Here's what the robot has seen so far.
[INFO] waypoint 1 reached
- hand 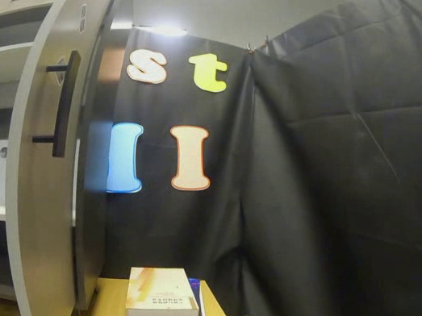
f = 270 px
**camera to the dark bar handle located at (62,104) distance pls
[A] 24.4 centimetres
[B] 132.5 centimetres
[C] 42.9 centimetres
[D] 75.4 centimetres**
[A] 24.4 centimetres

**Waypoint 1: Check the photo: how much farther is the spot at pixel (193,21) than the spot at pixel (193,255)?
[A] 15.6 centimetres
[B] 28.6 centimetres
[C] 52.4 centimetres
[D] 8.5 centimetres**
[B] 28.6 centimetres

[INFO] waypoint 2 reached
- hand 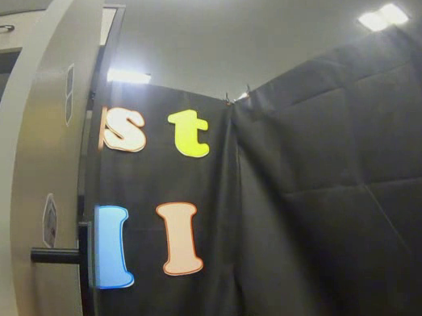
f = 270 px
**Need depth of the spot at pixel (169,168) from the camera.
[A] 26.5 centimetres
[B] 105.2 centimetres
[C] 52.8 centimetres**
[B] 105.2 centimetres

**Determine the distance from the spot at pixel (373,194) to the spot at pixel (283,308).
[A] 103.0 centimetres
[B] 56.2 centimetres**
[B] 56.2 centimetres

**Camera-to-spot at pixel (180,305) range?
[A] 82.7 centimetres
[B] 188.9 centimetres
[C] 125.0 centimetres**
[A] 82.7 centimetres

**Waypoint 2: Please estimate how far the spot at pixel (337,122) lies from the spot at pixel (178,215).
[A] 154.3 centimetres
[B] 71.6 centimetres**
[B] 71.6 centimetres

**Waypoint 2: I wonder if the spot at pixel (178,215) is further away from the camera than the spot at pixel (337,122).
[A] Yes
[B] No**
[A] Yes

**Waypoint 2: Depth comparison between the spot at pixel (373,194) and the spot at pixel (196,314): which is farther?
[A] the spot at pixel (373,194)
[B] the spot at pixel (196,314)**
[B] the spot at pixel (196,314)

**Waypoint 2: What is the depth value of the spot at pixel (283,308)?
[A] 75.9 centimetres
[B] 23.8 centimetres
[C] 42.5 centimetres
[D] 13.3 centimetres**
[A] 75.9 centimetres

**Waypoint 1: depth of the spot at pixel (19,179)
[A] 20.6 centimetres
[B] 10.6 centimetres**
[A] 20.6 centimetres

